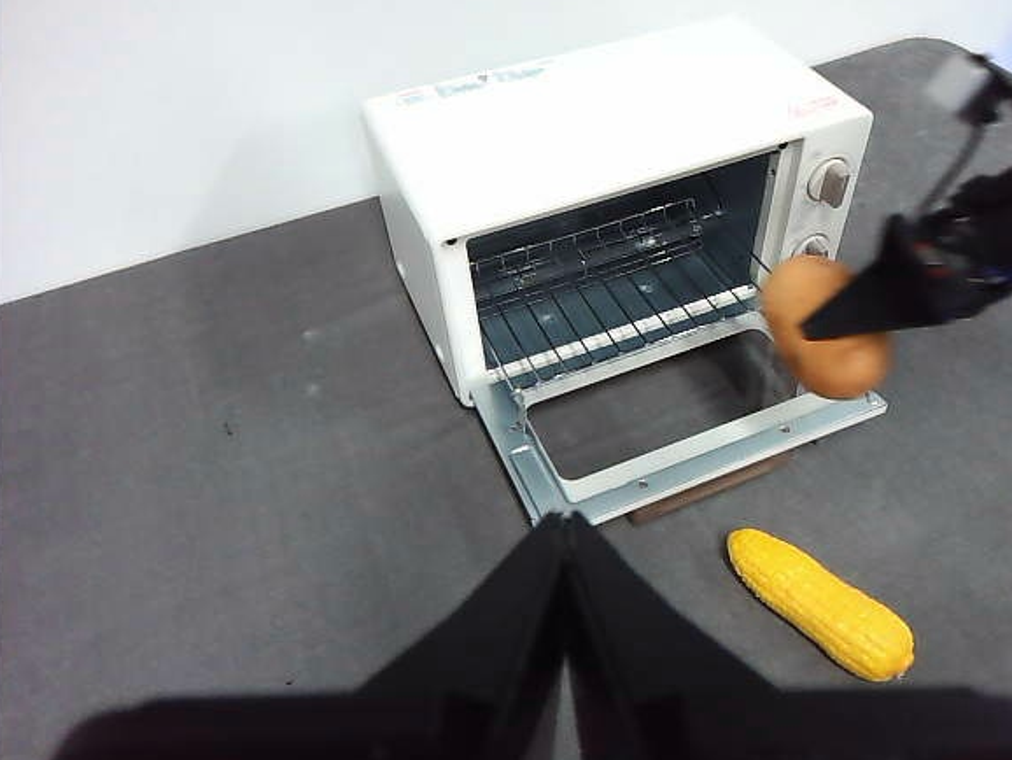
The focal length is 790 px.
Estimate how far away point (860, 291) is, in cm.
46.3
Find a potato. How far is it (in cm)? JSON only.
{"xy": [839, 368], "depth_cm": 48.6}
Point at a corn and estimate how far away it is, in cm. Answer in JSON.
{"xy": [848, 622], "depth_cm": 50.5}
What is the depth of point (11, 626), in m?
0.56
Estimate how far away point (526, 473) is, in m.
0.58
